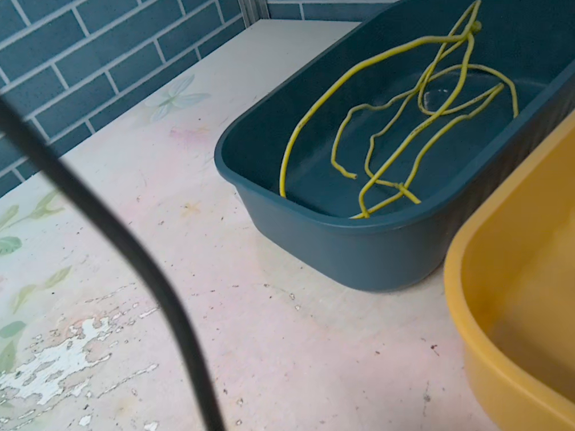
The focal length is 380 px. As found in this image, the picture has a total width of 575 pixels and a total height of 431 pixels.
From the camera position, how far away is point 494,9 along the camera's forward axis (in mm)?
327

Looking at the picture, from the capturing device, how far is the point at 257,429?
0.617 ft

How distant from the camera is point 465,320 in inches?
5.40

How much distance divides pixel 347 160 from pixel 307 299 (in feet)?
0.420

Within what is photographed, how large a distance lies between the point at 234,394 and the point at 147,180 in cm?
26.2

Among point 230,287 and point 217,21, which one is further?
point 217,21

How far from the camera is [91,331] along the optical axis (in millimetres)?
263

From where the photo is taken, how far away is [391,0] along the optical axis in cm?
54.1

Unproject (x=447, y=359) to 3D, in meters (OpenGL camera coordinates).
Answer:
(0.077, -0.067, -0.196)

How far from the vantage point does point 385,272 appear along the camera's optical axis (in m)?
0.208

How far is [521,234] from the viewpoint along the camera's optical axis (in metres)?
0.193

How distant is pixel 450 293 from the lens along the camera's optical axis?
14.7cm

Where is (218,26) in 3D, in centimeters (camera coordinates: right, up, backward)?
(-12.2, 29.8, -69.0)

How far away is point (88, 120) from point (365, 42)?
438mm

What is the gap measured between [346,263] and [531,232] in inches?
3.36

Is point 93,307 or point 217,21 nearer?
point 93,307

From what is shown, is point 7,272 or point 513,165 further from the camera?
point 7,272

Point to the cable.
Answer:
(96, 212)

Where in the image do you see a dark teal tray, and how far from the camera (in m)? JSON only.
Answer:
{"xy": [392, 253], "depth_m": 0.196}
